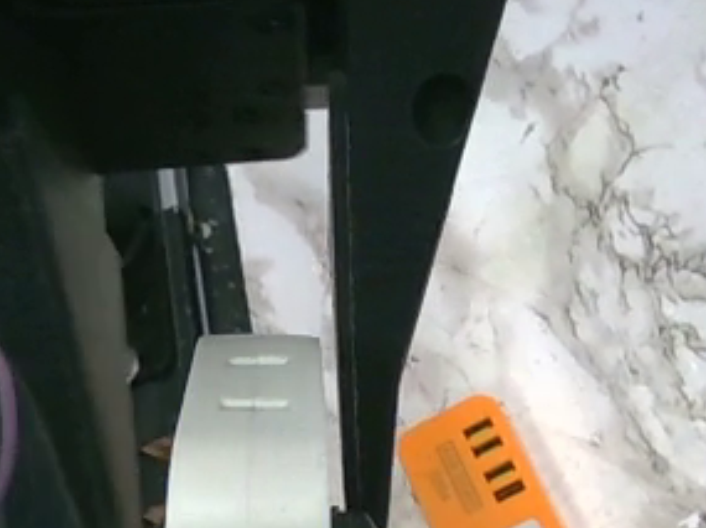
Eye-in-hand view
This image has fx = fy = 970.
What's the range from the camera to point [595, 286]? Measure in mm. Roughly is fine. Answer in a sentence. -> It's about 459 mm away.
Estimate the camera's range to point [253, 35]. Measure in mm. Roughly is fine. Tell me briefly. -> Somewhere near 148 mm.
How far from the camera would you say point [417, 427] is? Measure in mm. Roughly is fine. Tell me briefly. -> Roughly 419 mm from the viewpoint.
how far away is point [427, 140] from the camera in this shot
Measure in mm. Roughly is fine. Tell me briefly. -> About 126 mm.
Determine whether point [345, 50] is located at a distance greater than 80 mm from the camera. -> Yes
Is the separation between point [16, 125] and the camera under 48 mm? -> No
